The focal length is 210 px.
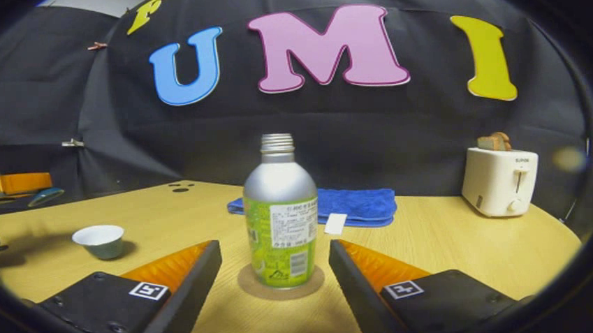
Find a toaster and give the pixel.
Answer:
[499,181]

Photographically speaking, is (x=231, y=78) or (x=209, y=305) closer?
(x=209, y=305)

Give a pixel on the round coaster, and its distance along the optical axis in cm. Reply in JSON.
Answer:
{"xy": [281, 294], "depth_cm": 18.0}

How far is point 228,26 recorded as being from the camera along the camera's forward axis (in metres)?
0.453

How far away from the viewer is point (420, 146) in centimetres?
48.6

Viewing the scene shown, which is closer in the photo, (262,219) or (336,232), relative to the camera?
(262,219)

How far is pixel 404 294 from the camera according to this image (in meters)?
0.064

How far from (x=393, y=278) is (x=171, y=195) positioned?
62.0 centimetres

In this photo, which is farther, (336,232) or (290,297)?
(336,232)

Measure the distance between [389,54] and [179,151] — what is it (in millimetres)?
739

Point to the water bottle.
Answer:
(280, 220)

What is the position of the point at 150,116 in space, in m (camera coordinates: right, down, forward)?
(-0.507, -0.211, 0.590)

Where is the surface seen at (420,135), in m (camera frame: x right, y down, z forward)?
(0.330, -0.094, 0.477)

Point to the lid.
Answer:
[46, 196]

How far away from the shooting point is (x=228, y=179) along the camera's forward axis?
0.658m

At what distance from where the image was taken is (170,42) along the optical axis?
479 mm

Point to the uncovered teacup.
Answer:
[99, 240]

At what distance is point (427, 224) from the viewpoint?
33.2 centimetres

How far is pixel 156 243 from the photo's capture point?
0.864 feet

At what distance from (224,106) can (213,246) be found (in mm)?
526

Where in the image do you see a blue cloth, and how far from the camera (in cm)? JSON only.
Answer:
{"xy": [357, 205], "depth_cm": 40.8}

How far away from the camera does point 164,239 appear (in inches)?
11.20

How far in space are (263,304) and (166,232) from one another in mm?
253
